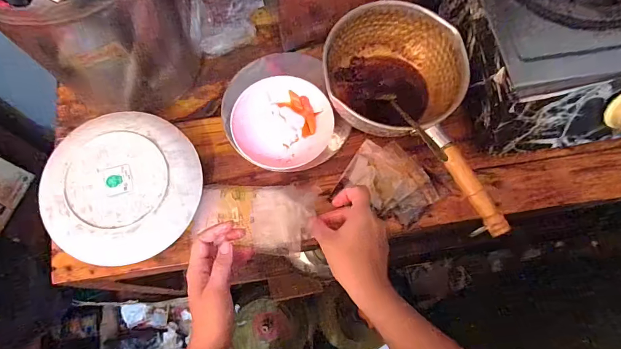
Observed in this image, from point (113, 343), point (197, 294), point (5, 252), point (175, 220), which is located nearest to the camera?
point (197, 294)

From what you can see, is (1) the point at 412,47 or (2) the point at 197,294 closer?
(2) the point at 197,294

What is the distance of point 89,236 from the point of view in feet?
1.323

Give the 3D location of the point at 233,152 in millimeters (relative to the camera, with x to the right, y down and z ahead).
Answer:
(-111, -31, 517)

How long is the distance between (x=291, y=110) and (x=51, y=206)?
12.88 inches

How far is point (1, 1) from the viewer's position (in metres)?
0.294

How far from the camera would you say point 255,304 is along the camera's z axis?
1.143 metres

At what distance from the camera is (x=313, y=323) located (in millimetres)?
1200

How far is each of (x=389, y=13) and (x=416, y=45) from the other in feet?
0.208

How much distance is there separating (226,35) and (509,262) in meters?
0.623

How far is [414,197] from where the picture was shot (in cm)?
49.3

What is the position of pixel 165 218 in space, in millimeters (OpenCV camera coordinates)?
(-174, 52, 423)

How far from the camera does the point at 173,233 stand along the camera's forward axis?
43.1 cm

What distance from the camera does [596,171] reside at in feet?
1.783

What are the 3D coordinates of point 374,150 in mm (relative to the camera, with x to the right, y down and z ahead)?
(83, -30, 496)

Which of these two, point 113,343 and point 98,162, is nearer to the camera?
point 98,162

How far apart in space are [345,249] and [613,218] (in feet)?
1.423

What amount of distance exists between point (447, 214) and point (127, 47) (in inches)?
17.49

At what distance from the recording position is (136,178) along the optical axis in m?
0.431

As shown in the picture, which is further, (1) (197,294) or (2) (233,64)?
(2) (233,64)

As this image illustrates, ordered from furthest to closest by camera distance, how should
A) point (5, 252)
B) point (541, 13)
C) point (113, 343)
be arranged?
point (113, 343) → point (5, 252) → point (541, 13)

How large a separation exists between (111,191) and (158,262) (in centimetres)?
11.2

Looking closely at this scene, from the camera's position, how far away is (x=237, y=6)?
52.2 centimetres
